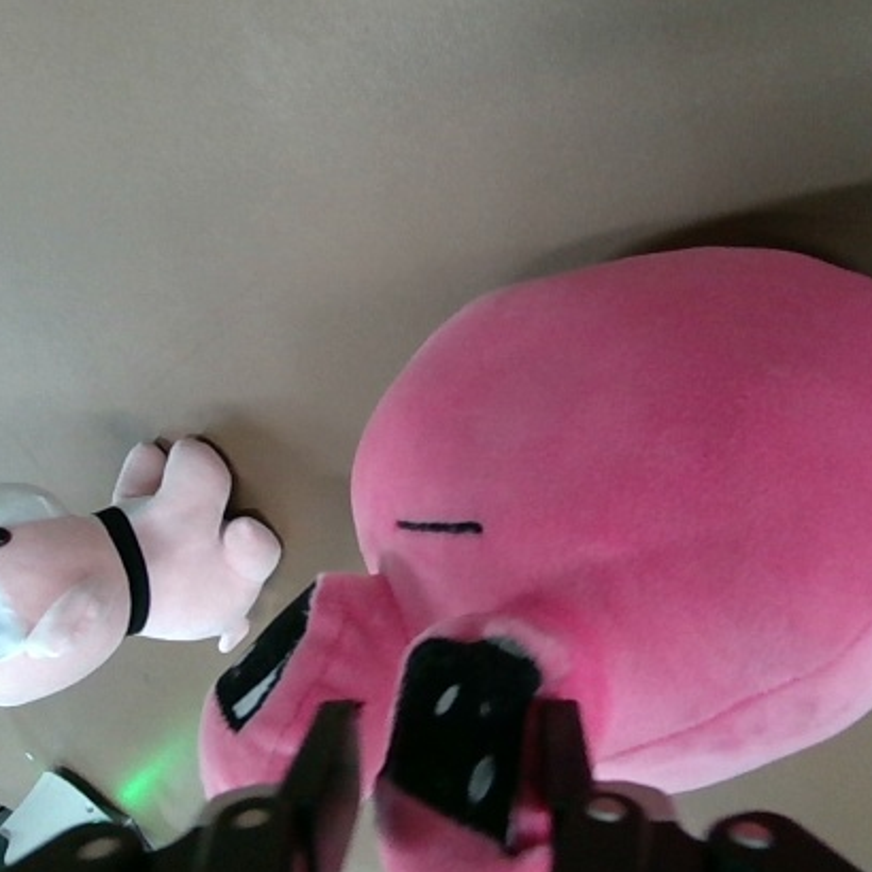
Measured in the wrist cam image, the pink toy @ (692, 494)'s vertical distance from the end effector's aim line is five centimetres up.
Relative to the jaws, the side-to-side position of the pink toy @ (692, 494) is five centimetres to the right.
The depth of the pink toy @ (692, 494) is eighteen centimetres.
